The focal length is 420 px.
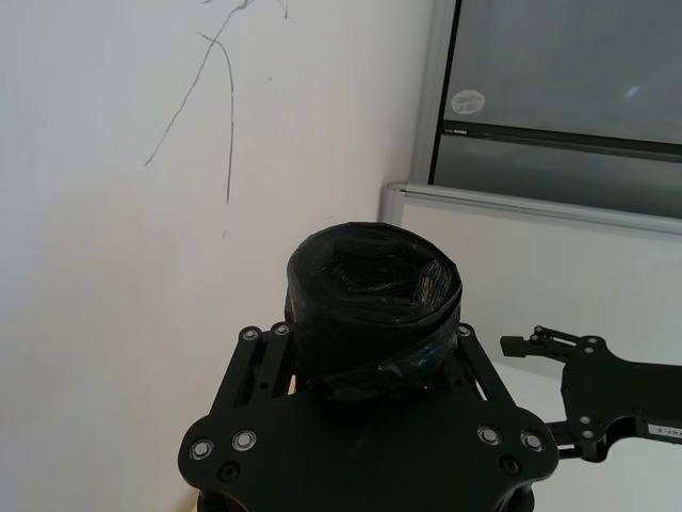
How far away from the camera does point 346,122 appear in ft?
1.774

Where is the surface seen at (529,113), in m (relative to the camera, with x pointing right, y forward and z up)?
(0.470, 1.034, 0.358)

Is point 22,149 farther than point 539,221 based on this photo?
No

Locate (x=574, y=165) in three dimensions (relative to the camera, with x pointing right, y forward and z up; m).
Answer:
(0.590, 1.044, 0.230)

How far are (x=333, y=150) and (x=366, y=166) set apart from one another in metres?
0.182

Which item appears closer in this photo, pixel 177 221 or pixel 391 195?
pixel 177 221

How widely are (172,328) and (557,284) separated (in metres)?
0.781

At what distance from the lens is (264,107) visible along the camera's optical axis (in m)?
0.333

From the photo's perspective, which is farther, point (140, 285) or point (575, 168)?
point (575, 168)

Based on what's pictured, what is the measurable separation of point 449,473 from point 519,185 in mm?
1119

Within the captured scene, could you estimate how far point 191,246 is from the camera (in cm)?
29.6

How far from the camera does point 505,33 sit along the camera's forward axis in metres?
1.003

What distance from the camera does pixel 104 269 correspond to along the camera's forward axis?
228mm

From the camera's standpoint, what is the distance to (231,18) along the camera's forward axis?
0.259 meters

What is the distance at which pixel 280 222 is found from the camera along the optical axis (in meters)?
0.431

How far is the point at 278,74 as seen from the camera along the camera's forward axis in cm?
33.8

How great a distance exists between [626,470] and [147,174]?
890 mm
